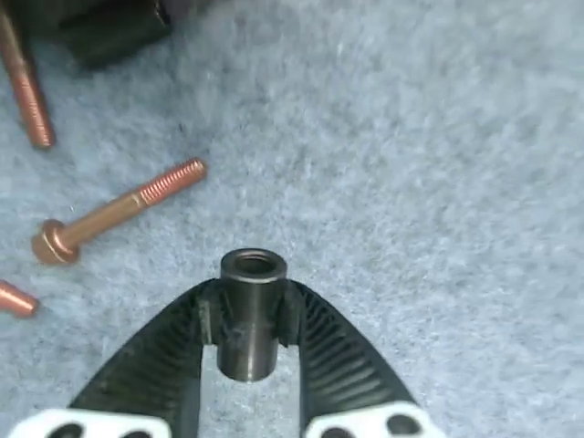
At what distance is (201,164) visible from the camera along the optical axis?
0.16m

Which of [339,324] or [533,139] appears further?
[533,139]

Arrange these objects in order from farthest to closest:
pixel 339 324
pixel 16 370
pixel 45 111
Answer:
pixel 16 370 → pixel 45 111 → pixel 339 324

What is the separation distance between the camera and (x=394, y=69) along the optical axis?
0.16 metres

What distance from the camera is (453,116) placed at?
0.17 metres

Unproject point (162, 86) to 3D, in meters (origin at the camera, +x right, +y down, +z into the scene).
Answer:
(-0.047, -0.049, 0.161)

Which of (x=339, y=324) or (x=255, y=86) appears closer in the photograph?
(x=339, y=324)

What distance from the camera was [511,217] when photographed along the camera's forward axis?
0.18 meters

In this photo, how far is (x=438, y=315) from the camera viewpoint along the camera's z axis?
7.45 inches

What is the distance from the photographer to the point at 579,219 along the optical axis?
17.9 centimetres

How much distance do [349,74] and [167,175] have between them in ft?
0.27

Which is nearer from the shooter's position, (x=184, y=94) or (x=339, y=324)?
(x=339, y=324)

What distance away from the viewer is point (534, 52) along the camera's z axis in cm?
16.2

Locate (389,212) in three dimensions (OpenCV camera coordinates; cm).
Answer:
(4.4, -0.1, 17.7)

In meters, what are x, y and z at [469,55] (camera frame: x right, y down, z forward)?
(0.071, -0.061, 0.161)

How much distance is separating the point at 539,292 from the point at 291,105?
0.14m

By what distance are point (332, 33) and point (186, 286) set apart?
120 mm

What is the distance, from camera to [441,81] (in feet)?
0.54

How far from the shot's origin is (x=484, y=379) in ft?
0.65

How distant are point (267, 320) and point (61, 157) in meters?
0.11

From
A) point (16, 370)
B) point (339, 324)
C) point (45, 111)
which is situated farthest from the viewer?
point (16, 370)

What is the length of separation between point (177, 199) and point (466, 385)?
160mm

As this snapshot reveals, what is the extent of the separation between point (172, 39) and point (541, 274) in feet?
0.60
